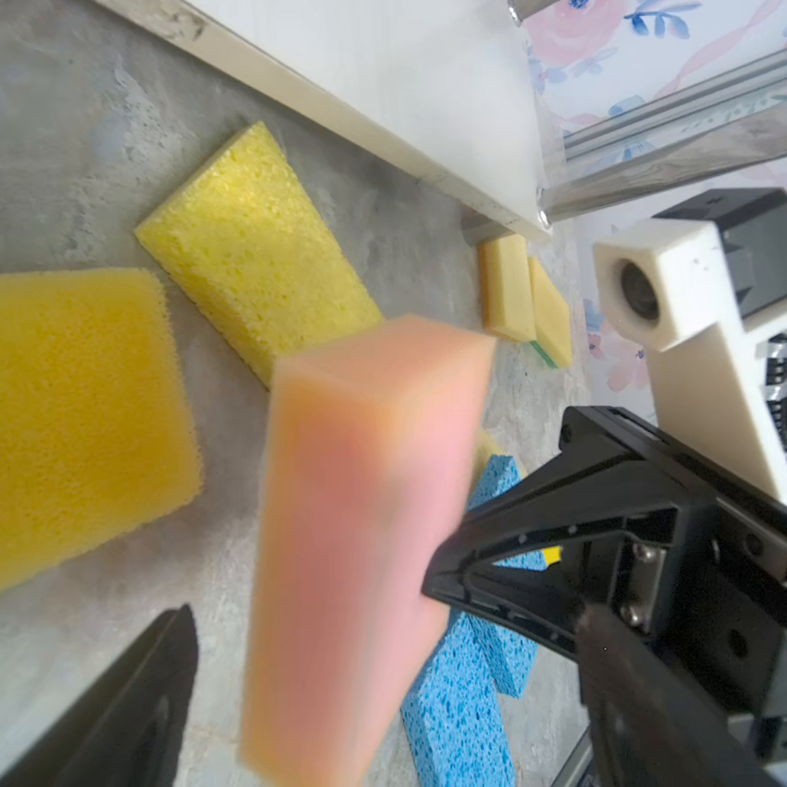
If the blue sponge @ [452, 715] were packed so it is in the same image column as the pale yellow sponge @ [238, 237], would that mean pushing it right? no
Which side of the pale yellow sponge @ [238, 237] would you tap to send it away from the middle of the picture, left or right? right
